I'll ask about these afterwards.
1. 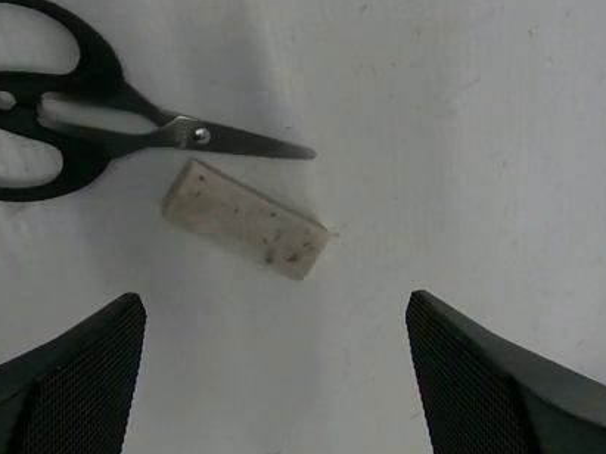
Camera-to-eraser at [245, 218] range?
0.186 metres
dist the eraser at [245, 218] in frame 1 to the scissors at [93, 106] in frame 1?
0.057 metres
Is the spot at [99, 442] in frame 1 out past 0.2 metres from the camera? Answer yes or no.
No
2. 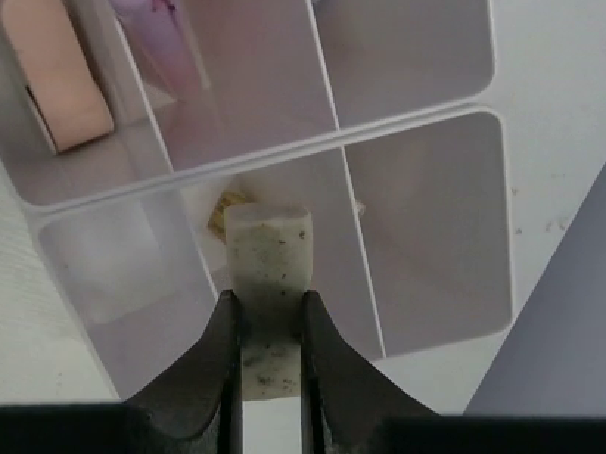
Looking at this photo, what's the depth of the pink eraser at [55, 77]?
0.205 metres
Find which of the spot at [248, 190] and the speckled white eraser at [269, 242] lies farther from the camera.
The spot at [248, 190]
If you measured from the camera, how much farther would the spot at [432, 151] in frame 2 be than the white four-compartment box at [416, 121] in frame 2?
0.037 metres
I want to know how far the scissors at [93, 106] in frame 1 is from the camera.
0.164 metres
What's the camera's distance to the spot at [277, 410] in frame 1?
0.235 metres
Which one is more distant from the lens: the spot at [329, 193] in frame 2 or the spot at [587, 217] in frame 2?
The spot at [587, 217] in frame 2
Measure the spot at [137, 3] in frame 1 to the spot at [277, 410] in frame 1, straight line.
0.160 metres
